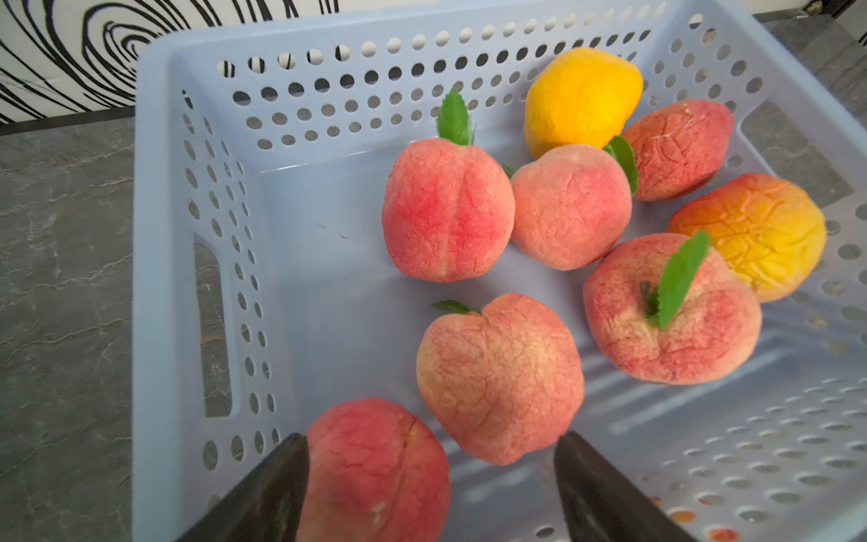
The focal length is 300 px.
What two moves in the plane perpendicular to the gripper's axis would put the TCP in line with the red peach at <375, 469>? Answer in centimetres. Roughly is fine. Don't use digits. left by two centimetres and down by two centimetres
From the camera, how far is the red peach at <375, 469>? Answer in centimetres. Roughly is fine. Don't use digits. eleven centimetres
